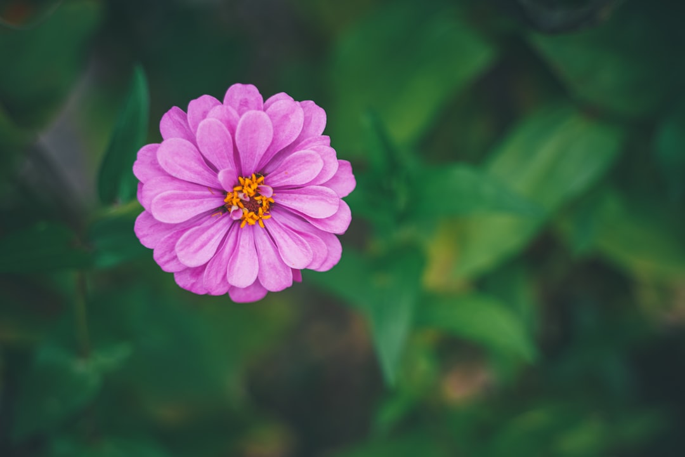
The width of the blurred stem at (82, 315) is 0.2 inches.
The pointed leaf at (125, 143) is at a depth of 9.9 inches.
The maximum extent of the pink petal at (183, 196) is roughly 1.0 inches.
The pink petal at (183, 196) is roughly 0.5 inches across.
